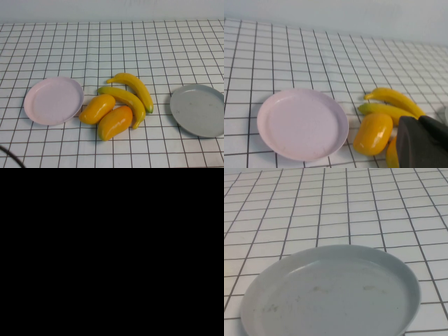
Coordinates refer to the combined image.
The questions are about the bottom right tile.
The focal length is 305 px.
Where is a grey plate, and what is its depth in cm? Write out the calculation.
Position in the image: (329, 301)
Opposite edges: (240, 306), (418, 306)
Span in the image = 418 - 240 = 178 px
Physical span: about 18.5 cm
Depth = focal length * physical span / span in the image = 305 * 18.5 / 178 = 31.7 cm
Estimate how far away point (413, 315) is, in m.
0.304
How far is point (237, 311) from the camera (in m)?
0.339
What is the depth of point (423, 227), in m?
0.462
